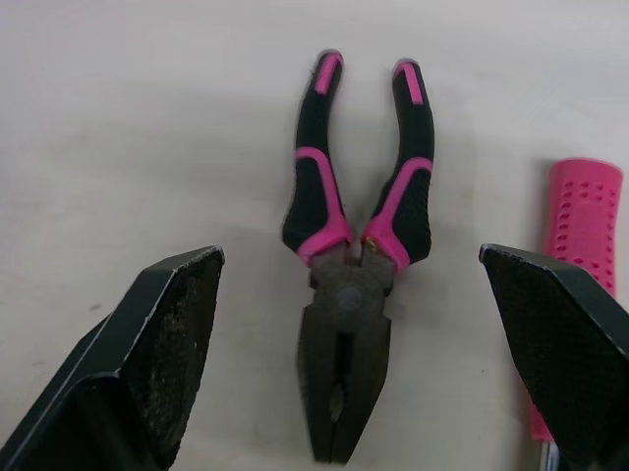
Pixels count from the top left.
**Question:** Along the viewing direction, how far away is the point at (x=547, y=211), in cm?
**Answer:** Maybe 15.8cm.

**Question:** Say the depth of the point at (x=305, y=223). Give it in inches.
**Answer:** Depth: 5.3in.

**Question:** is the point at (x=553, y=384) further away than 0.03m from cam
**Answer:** yes

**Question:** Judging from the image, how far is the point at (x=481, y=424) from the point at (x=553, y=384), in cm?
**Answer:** Estimated: 5.2cm.

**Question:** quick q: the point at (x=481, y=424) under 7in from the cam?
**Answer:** yes

